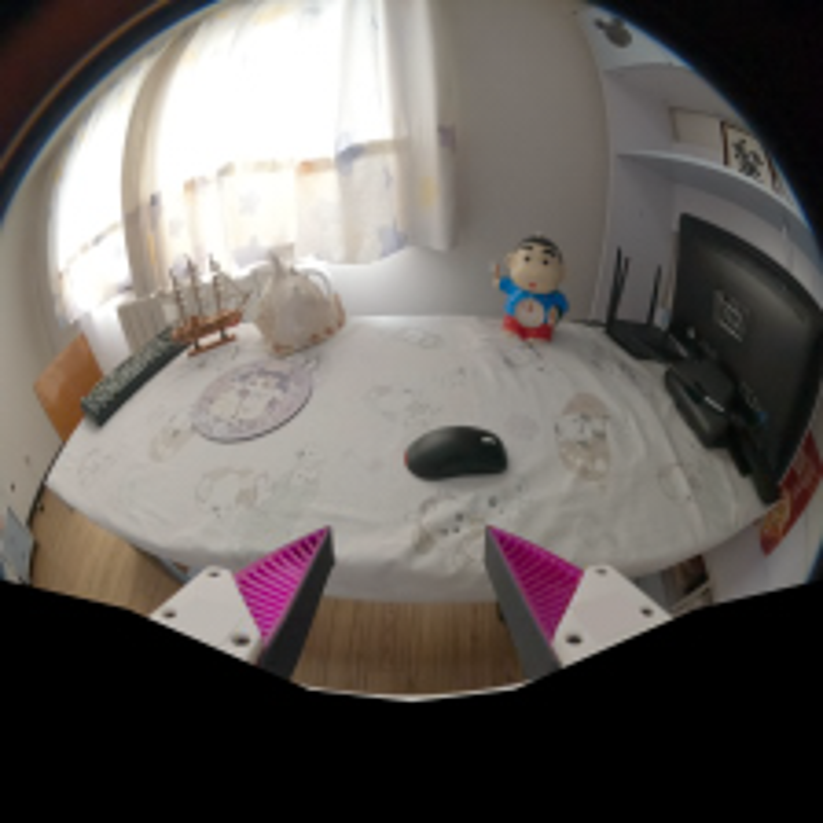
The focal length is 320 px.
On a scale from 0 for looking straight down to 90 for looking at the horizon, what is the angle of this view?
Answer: Around 49°
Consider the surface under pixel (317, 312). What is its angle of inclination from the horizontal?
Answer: Around 85°
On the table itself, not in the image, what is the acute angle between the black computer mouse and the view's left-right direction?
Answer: Around 0°
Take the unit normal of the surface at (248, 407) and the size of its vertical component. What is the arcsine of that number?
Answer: Around 88°
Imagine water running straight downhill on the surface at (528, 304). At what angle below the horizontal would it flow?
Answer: Around 89°
